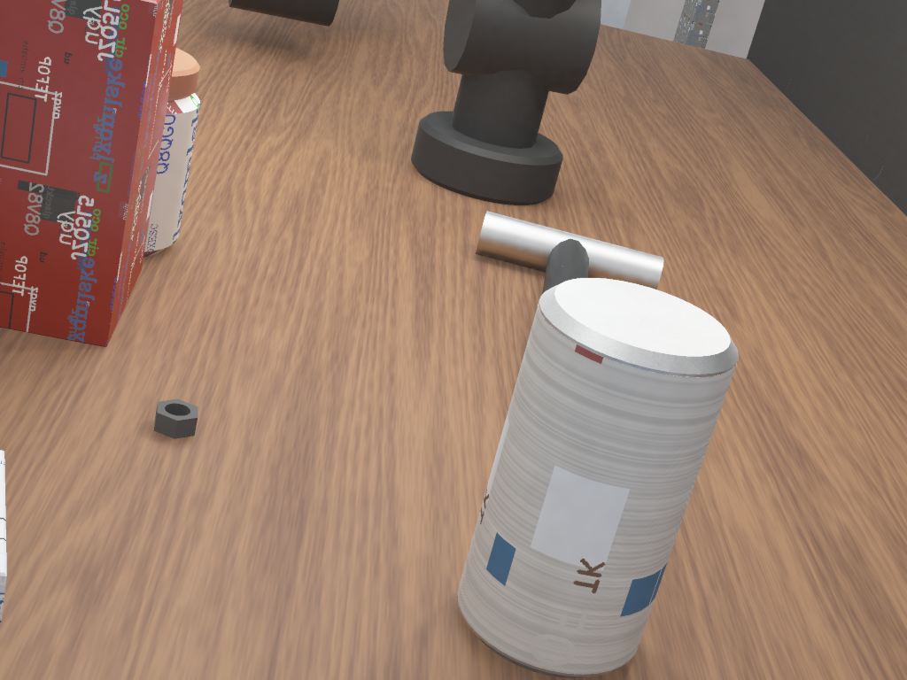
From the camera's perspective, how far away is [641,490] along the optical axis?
0.43 meters

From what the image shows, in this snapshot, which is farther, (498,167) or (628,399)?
(498,167)

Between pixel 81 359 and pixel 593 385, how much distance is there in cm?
26.4

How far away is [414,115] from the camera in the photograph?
1.10 meters

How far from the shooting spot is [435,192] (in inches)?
36.39

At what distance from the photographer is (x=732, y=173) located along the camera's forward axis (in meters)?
1.18

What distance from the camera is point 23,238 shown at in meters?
0.58

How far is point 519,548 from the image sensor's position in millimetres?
442

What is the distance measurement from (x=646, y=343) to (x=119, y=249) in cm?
26.4

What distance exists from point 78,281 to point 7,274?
0.098 feet

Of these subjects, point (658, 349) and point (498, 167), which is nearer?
point (658, 349)

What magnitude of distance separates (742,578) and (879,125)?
2.785ft

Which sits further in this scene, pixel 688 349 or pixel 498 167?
pixel 498 167

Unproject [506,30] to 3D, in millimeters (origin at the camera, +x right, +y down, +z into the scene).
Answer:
(34, -202, 893)

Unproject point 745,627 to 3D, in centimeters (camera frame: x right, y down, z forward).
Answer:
(11.0, 10.8, 51.4)

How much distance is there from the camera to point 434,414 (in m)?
0.62

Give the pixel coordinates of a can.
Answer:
[593,475]

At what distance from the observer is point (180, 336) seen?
629 mm
